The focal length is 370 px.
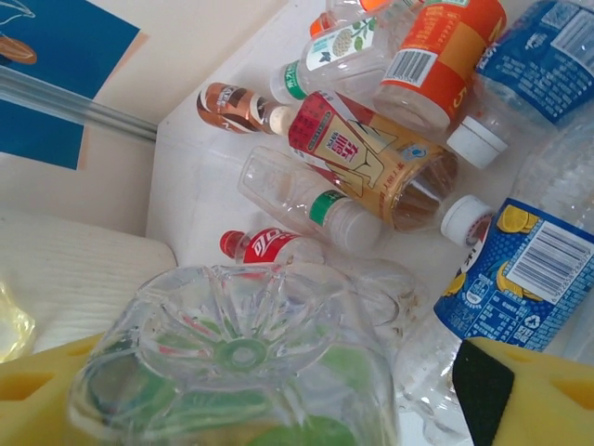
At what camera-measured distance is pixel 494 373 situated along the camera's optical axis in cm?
8.1

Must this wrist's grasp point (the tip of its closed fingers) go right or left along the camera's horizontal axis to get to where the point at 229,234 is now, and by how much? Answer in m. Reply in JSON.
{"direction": "left", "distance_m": 0.075}

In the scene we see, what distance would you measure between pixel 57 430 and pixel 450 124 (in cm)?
26.9

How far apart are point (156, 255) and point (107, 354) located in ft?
1.57

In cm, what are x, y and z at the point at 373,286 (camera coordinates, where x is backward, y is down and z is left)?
(-27.2, 4.7, -5.9)

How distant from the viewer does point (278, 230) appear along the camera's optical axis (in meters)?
0.35

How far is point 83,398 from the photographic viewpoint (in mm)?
70

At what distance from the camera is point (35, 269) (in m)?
0.39

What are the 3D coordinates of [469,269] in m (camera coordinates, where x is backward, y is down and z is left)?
(-0.201, 0.026, -0.096)

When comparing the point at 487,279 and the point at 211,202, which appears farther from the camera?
the point at 211,202

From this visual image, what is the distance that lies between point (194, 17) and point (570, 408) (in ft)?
1.99

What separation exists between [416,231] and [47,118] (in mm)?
736

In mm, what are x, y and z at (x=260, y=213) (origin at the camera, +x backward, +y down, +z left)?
(-449, -12, 43)

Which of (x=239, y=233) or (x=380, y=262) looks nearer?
(x=380, y=262)

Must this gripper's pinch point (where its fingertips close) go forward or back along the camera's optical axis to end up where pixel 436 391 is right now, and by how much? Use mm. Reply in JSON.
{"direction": "forward", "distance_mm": 104}

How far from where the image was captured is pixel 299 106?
403mm

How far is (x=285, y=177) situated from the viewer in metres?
0.34

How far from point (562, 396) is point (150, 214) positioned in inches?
29.13

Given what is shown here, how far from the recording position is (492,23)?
0.24m

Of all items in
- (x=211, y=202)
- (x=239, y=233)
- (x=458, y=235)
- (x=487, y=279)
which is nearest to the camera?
(x=487, y=279)

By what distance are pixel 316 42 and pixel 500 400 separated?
330mm

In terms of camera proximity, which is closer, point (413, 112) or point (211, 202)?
point (413, 112)

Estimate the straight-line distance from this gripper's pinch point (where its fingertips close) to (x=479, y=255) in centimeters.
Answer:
14.5

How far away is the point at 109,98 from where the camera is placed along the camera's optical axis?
2.359 ft

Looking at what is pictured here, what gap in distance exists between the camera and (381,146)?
0.25 m

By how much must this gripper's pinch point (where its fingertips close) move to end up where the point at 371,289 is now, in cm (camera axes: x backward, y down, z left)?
(-17.8, 1.6, -5.6)

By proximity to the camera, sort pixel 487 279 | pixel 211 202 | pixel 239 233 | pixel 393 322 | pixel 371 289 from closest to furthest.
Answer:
pixel 487 279, pixel 393 322, pixel 371 289, pixel 239 233, pixel 211 202
